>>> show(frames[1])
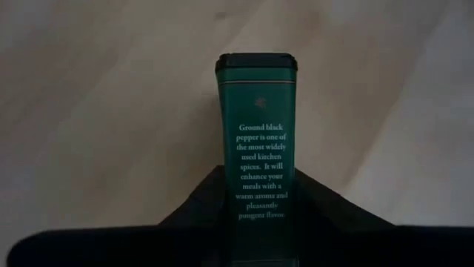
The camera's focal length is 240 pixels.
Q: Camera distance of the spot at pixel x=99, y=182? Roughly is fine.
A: Around 132 mm
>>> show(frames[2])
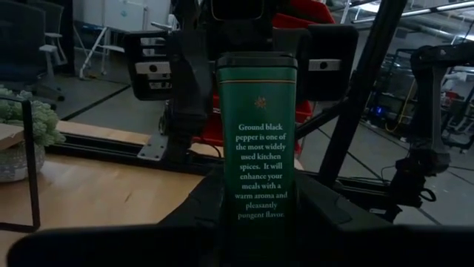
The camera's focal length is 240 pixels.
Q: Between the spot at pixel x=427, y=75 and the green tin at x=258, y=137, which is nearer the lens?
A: The green tin at x=258, y=137
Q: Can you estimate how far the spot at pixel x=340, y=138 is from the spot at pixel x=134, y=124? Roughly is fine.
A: Around 2712 mm
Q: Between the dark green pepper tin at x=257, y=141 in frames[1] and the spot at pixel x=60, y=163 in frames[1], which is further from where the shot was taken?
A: The spot at pixel x=60, y=163 in frames[1]
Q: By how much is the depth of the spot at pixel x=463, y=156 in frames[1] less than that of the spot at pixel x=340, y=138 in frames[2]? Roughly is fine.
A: 342 mm
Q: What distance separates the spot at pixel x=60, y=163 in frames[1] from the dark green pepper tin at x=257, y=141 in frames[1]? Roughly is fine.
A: Around 112 mm
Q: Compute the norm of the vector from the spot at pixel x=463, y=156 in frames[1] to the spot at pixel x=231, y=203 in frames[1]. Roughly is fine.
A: Around 229 mm
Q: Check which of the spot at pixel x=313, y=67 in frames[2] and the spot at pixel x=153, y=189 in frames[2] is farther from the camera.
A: The spot at pixel x=153, y=189 in frames[2]
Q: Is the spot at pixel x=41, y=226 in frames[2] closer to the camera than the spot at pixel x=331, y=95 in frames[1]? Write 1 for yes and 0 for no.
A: 0
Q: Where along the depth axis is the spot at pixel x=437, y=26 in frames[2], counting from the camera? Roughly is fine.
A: Around 4453 mm
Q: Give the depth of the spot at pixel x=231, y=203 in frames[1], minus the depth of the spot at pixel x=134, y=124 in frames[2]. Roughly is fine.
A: -2742 mm
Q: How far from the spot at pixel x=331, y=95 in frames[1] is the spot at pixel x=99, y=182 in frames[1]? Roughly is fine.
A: Around 161 mm
